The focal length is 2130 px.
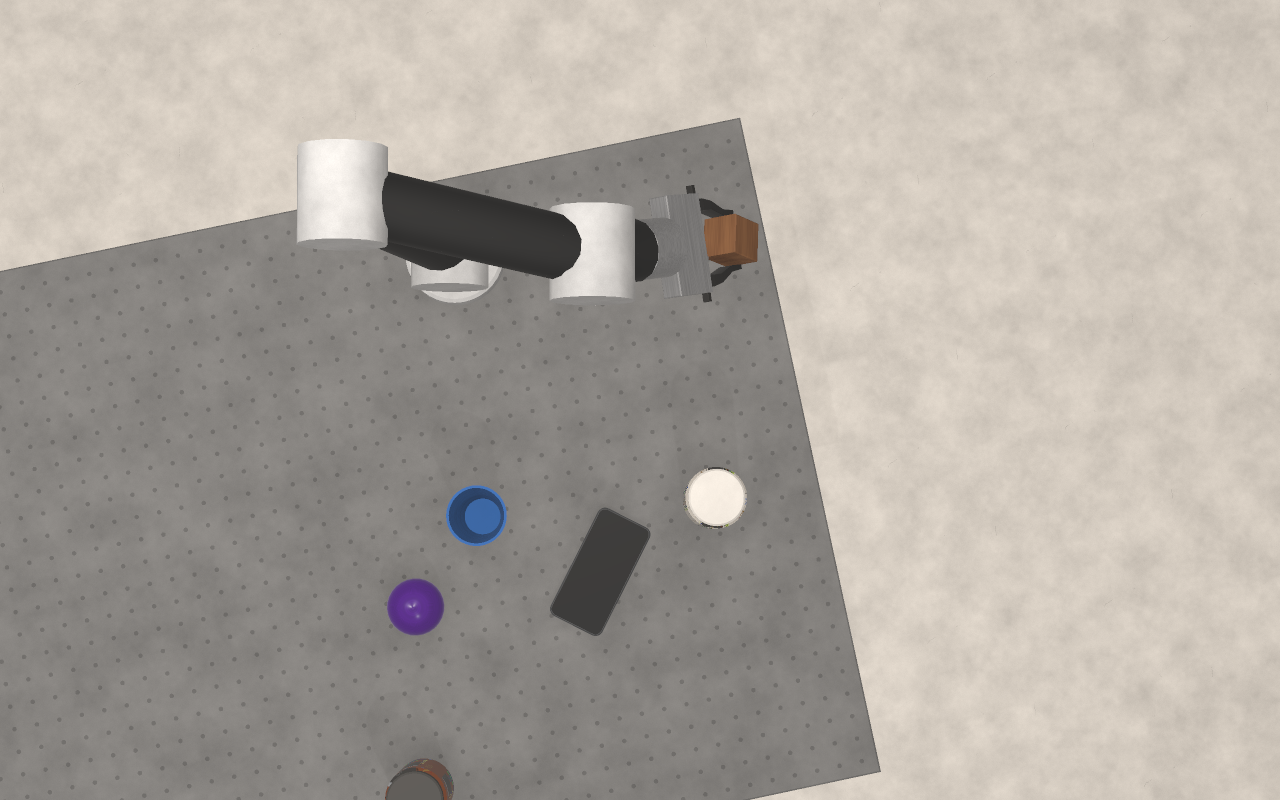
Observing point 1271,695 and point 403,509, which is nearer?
point 403,509

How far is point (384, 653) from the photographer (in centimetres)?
251.3

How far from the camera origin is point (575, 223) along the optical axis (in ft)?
7.118

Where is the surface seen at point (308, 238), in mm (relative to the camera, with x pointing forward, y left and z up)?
(2045, 319, 155)

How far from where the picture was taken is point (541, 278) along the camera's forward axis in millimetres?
2542

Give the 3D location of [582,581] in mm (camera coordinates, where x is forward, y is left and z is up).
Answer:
(2512, 68, -214)

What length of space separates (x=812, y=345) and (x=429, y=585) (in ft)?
3.237

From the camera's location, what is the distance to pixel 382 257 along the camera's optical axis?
254.3cm

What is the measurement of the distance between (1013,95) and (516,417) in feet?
3.795

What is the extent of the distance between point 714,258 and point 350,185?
51.3 cm

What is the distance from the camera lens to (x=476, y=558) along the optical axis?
2.521 metres

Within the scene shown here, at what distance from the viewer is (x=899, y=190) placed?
3278 millimetres

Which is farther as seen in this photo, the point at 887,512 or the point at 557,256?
the point at 887,512

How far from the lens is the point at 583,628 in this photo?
8.229 feet

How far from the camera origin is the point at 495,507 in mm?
2521

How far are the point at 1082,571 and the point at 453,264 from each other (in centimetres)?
129.5

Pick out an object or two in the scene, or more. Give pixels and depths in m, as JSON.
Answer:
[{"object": "jar", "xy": [715, 498], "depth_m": 2.374}, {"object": "phone", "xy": [600, 571], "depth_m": 2.512}]
